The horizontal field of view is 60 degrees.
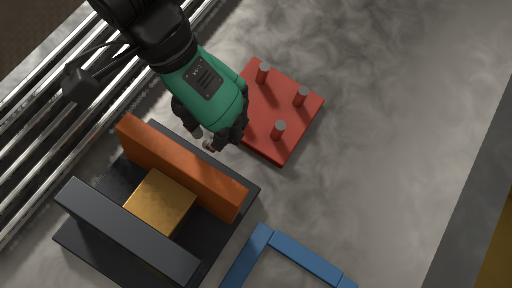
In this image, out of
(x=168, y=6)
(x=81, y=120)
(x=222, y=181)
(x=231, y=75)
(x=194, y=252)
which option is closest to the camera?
(x=168, y=6)

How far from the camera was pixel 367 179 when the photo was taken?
0.79 meters

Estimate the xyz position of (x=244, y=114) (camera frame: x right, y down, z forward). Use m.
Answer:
(-0.014, -0.036, 0.532)

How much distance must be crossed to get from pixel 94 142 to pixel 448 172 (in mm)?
639

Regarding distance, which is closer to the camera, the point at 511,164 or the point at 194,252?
the point at 194,252

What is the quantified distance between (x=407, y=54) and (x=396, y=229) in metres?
0.37

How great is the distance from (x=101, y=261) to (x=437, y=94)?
69.0 centimetres

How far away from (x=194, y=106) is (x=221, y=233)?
0.881 ft

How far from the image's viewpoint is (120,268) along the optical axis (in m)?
0.64

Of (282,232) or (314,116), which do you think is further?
(314,116)

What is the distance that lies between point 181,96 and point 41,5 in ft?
5.05

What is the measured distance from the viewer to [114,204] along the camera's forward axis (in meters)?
0.56

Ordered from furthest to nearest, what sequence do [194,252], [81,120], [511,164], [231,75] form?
[511,164]
[81,120]
[194,252]
[231,75]

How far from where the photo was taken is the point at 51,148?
0.70 metres

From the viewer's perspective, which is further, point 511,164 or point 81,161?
point 511,164

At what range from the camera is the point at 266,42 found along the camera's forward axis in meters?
0.87

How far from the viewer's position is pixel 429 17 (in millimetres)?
955

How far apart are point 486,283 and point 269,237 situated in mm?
1197

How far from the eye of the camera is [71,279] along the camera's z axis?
2.182ft

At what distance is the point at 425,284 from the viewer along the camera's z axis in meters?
0.74

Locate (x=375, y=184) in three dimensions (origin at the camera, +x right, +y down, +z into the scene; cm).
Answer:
(21.4, 7.3, 79.2)

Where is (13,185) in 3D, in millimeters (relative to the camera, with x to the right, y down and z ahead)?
(-386, 66, 704)

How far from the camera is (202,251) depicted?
66.8 centimetres
